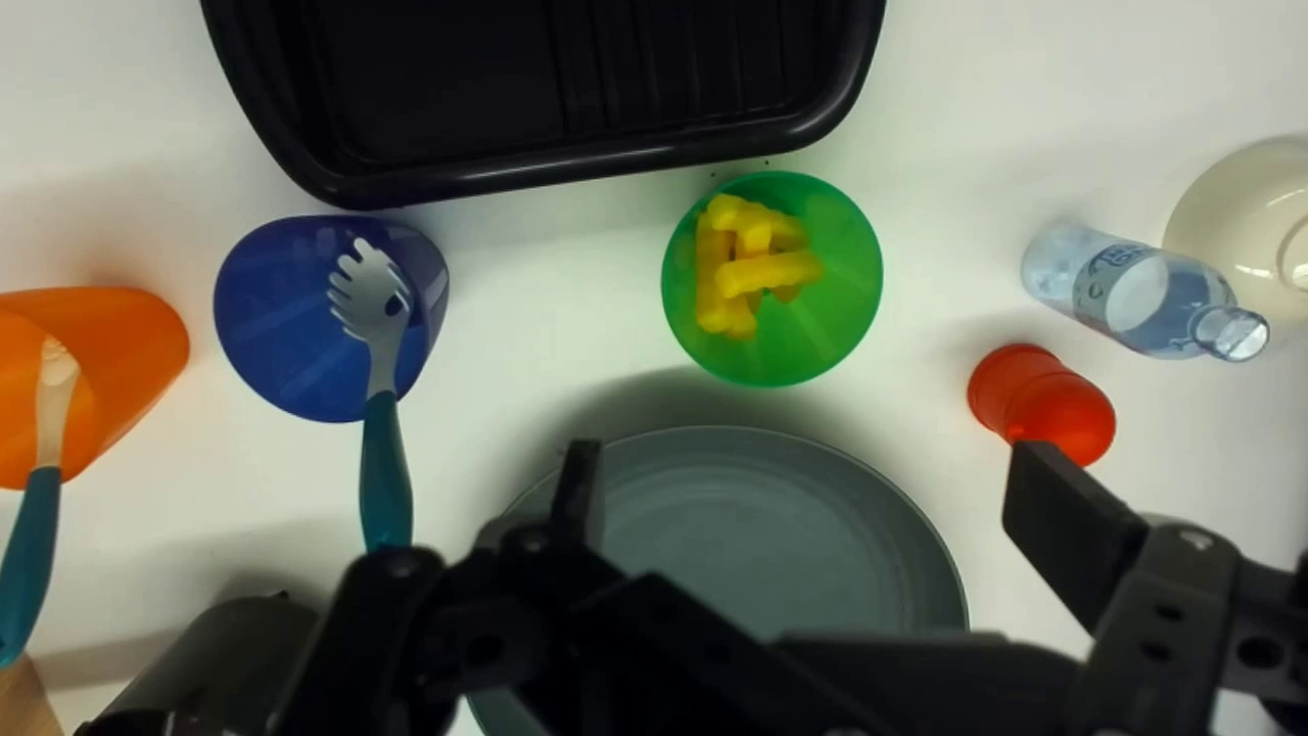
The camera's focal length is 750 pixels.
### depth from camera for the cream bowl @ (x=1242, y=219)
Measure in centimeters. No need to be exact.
approximately 31 centimeters

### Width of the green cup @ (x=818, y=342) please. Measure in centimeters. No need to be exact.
approximately 8 centimeters

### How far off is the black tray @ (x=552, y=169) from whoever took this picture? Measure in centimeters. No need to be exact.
approximately 30 centimeters

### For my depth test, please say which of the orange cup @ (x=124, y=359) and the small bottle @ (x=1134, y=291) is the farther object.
the orange cup

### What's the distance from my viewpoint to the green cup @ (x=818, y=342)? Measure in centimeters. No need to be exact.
approximately 29 centimeters

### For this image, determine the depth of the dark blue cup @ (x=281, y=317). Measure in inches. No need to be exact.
approximately 12 inches

